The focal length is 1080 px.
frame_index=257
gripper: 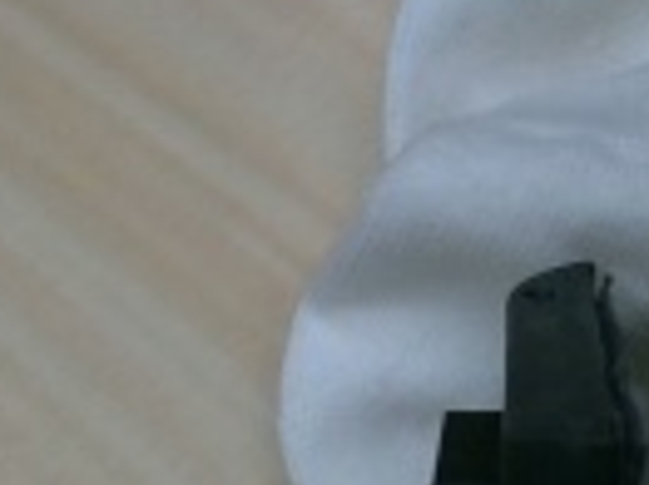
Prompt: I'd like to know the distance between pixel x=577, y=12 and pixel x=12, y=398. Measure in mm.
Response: Around 79 mm.

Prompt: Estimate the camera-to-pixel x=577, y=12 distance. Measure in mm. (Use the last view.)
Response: The camera is 124 mm from pixel x=577, y=12.

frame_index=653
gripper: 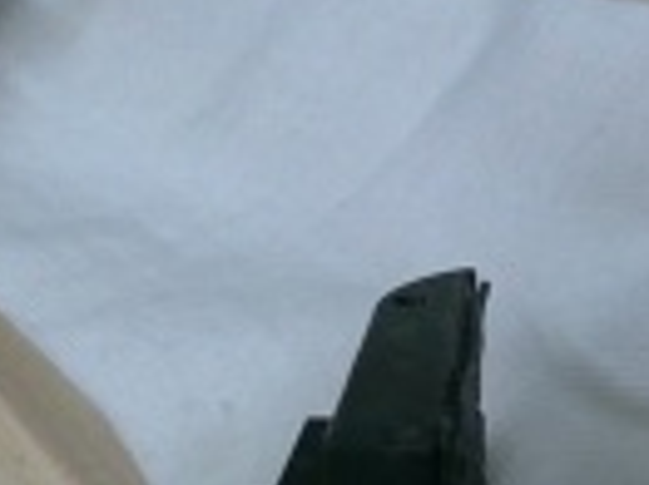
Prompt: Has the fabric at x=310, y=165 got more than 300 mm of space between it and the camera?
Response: No.

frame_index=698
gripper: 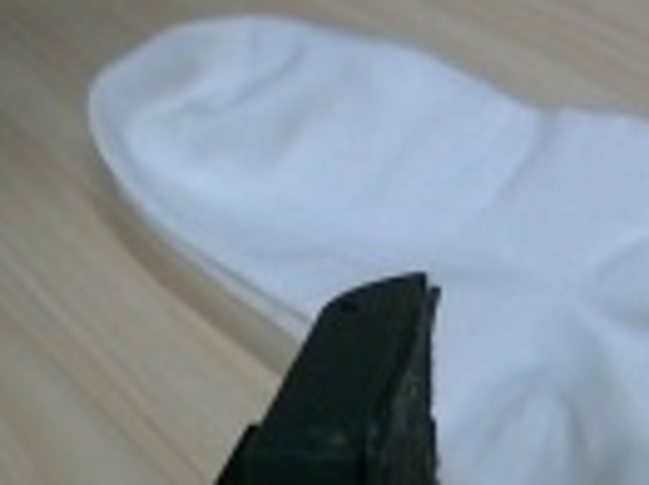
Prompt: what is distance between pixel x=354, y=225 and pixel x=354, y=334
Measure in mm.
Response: Around 154 mm.

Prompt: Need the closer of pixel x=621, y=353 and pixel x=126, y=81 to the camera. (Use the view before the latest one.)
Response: Looks like pixel x=621, y=353.

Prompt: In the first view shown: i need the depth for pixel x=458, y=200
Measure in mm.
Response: 107 mm, roughly.

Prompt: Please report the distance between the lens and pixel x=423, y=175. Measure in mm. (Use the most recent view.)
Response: The camera is 242 mm from pixel x=423, y=175.

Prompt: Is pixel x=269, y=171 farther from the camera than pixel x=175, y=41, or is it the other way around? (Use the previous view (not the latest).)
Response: The more distant is pixel x=175, y=41.

